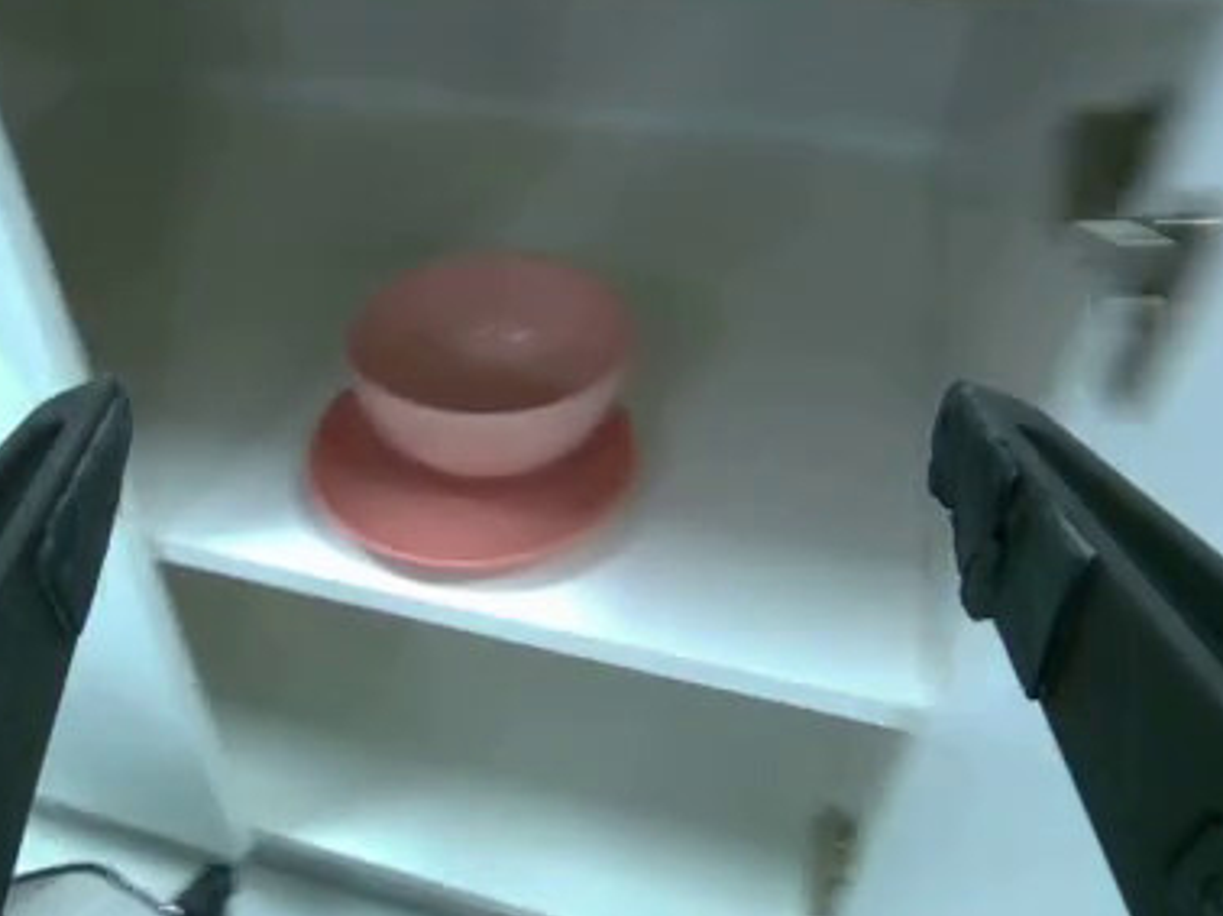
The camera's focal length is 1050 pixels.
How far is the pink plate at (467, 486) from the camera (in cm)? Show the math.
True size: about 15.1 cm
Endpoints: (311, 477), (621, 495)
Size in pixels = sqrt((621 - 311)^2 + (495 - 477)^2) = 311 px
Distance from the camera = focal length * true size / size in pixels = 1050 * 15.1 / 311 = 51.0 cm
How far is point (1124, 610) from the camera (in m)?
0.09
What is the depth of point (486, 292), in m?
0.55
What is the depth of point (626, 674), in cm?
74.4
